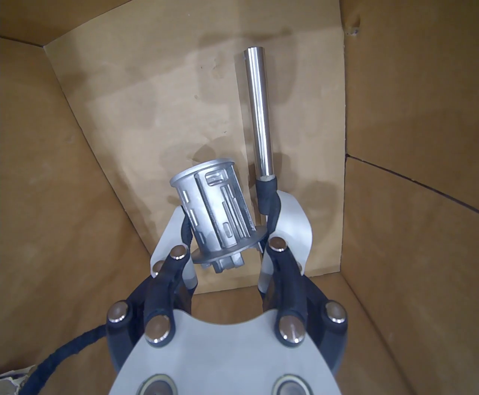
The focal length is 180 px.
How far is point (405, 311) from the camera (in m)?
0.114
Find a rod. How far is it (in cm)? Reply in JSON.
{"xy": [258, 111], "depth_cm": 12.9}
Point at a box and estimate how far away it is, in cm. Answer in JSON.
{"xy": [392, 111], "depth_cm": 9.1}
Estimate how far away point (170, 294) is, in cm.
7.2
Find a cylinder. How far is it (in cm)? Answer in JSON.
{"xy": [214, 202], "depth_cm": 10.6}
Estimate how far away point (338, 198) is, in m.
0.173
